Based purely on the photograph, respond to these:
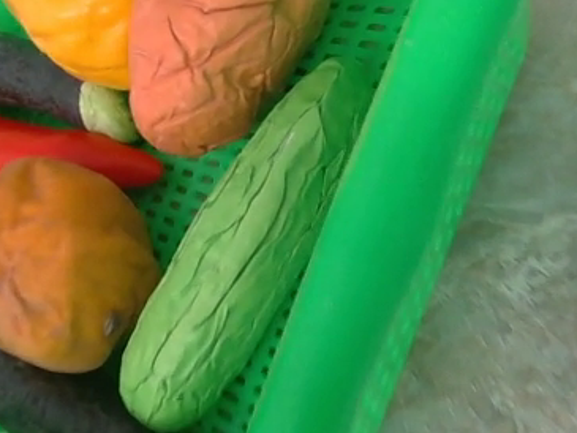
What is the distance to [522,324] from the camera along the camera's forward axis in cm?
16.2

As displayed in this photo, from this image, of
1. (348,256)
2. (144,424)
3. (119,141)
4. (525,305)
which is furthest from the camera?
(119,141)

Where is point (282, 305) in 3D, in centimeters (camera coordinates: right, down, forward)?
(-0.2, 2.8, 19.0)

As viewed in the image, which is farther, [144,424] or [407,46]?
[144,424]

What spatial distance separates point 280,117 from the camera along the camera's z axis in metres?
0.18

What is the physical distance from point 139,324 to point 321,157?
75 millimetres

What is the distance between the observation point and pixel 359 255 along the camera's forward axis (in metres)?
0.08

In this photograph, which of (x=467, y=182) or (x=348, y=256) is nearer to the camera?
(x=348, y=256)

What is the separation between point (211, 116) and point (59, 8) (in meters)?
0.07

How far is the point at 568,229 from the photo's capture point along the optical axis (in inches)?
6.38

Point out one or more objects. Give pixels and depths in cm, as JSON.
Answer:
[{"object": "basket", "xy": [432, 130], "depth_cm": 8.3}, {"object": "green cucumber", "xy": [234, 256], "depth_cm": 17.4}]

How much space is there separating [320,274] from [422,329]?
10.3 centimetres

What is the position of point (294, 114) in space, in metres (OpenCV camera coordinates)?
(0.002, -0.029, 0.179)

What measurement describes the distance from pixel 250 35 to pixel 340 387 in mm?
127

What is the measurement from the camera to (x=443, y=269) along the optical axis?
17.9 cm

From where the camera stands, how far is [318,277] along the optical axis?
0.275 ft

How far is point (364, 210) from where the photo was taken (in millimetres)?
83

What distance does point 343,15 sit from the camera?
21.7 centimetres
